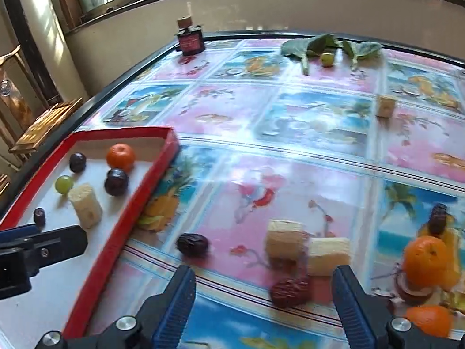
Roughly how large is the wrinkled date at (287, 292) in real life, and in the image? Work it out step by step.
Physical size ≈ 2.6 cm
Edge pixels: (270, 296), (310, 288)
Size in pixels = √((310 - 270)² + (296 - 288)²) = 41 px
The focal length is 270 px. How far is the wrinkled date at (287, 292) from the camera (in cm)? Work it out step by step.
Depth = focal length × physical size / size in pixels = 270 × 2.6 / 41 = 17.1 cm
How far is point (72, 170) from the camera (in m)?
0.29
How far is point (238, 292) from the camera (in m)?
0.18
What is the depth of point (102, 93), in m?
0.45
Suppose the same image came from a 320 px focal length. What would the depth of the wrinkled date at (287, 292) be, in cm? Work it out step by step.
Depth = focal length × physical size / size in pixels = 320 × 2.6 / 41 = 20.3 cm
